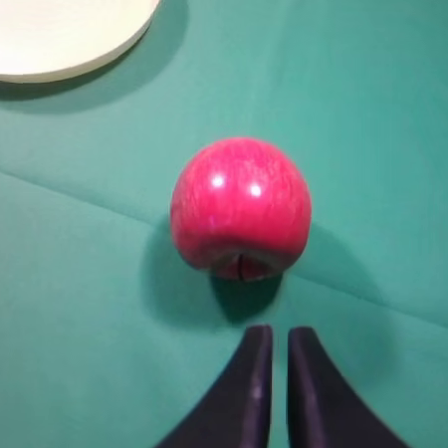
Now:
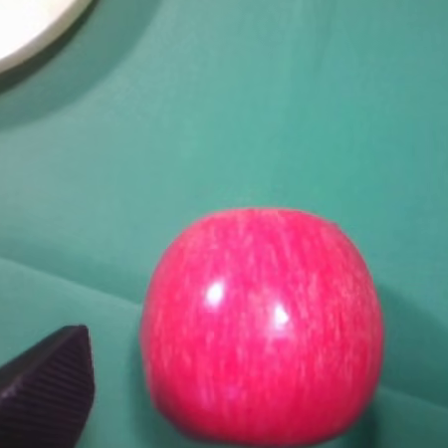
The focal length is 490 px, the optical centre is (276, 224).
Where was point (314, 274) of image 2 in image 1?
[276, 160]
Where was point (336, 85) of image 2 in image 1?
[285, 111]
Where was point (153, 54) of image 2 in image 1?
[173, 84]
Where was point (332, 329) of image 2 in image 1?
[286, 183]
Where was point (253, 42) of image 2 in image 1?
[236, 84]
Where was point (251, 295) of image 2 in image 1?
[245, 162]
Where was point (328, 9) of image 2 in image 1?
[282, 72]
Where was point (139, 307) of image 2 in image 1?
[152, 226]
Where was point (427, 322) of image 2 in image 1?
[337, 243]
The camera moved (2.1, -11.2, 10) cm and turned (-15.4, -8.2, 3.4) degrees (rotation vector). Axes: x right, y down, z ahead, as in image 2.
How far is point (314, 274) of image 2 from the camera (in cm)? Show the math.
Same point in image 1: (276, 160)
Lens distortion: small
Without the rotation = (276, 160) rotated by (15.4, 8.2, -3.4) degrees = (341, 14)
Parallax in y = 14 - 274 = -260 px
Pixels from centre = 14 - 224 = -210 px
Depth = (focal length * move down - pixels from centre * move ahead) / parallax = (490 * (-11.2) - (-210) * 10) / (-260) = (-5488 - (-2100)) / (-260) = -3388 / (-260) = 13.0 cm
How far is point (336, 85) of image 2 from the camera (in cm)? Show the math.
Same point in image 1: (285, 111)
Lens distortion: small
Without the rotation = (285, 111) rotated by (15.4, 8.2, -3.4) degrees = (349, -46)
Parallax in y = -46 - 85 = -131 px
Pixels from centre = -46 - 224 = -270 px
Depth = (focal length * move down - pixels from centre * move ahead) / parallax = (490 * (-11.2) - (-270) * 10) / (-131) = (-5488 - (-2700)) / (-131) = -2788 / (-131) = 21.3 cm
